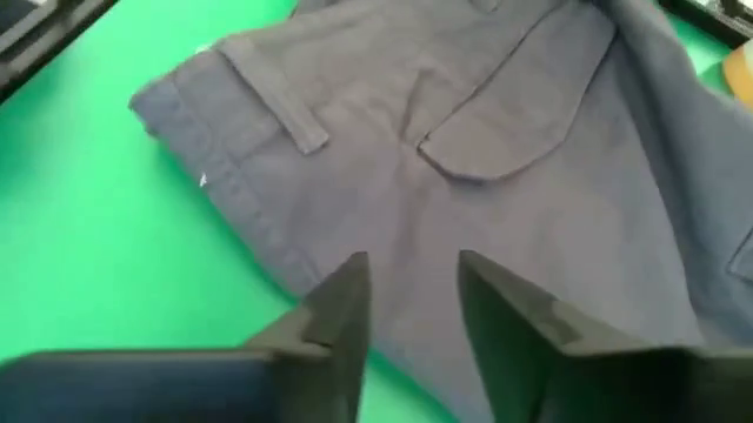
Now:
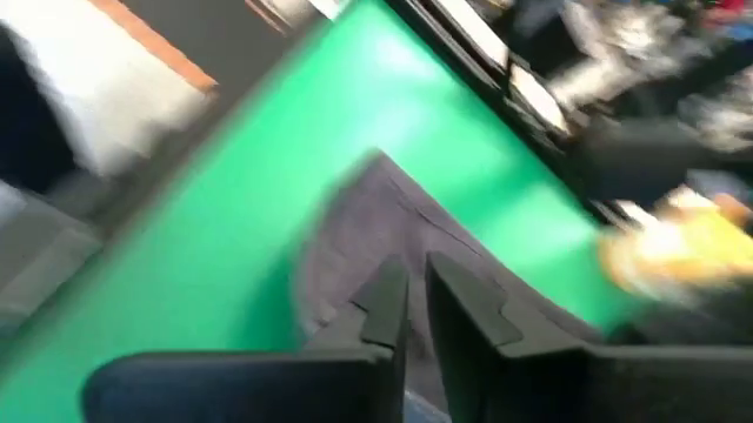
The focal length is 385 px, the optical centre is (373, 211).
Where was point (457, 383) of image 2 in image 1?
on the gripper
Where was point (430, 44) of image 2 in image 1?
out of view
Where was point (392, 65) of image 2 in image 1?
out of view
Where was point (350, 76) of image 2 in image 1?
out of view
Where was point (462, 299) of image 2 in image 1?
on the gripper
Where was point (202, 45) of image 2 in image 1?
out of view
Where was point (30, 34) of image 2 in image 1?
out of view
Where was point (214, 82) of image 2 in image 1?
out of view
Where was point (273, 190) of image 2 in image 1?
[212, 23]
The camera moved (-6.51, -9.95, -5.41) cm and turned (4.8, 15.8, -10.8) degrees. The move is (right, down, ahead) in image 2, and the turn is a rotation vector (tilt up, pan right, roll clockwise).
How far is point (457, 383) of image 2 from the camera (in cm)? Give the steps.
Same point in image 1: it moves with the camera, so can't triangulate
Depth ≈ 8.2 cm
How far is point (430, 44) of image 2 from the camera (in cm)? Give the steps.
Same point in image 1: out of view, so can't triangulate
Depth ≈ 45.2 cm
